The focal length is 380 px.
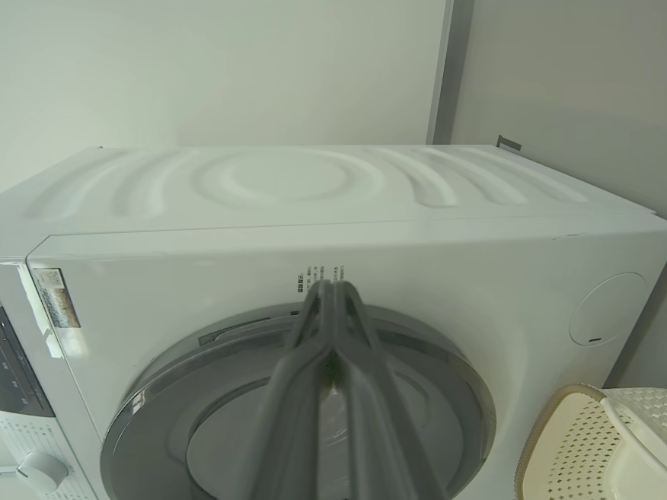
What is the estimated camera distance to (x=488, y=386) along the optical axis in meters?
0.439

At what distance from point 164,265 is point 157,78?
24.06 inches

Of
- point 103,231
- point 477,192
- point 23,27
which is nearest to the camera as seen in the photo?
point 103,231

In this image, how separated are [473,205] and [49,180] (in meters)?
0.495

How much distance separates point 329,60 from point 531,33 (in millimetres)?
390

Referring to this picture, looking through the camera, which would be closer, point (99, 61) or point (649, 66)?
point (649, 66)

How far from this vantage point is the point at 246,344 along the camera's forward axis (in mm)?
320

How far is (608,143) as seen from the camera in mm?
541

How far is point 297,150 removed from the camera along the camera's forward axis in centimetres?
59.2

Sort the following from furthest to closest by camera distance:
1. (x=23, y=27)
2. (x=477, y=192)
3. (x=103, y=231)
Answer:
(x=23, y=27) → (x=477, y=192) → (x=103, y=231)

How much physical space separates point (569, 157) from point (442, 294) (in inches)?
16.35

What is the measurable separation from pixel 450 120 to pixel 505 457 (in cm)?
75.7

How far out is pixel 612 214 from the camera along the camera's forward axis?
421mm

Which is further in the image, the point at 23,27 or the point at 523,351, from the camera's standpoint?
the point at 23,27

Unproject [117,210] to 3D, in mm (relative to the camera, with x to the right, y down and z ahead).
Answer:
(-214, -39, 359)

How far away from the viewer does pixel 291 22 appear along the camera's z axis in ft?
2.490

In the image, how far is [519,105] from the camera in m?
0.740

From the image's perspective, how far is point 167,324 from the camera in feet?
1.089

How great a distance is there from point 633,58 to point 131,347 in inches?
27.54

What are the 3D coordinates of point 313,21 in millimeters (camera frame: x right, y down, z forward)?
(-43, -467, 766)

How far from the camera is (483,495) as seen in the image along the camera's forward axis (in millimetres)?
549

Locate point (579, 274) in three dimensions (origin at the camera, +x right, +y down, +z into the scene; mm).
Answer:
(246, 25, 382)

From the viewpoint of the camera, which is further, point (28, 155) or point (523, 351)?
point (28, 155)
